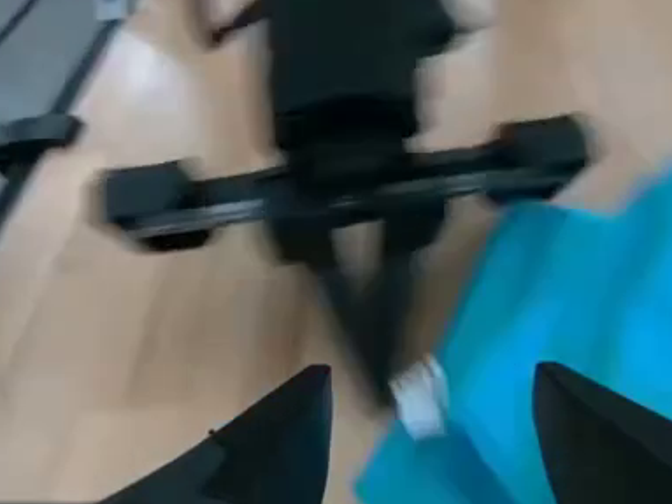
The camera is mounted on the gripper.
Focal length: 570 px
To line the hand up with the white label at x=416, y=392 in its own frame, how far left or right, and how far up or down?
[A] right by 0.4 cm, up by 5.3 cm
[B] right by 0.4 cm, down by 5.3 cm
B
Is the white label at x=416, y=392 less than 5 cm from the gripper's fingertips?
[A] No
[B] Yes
A
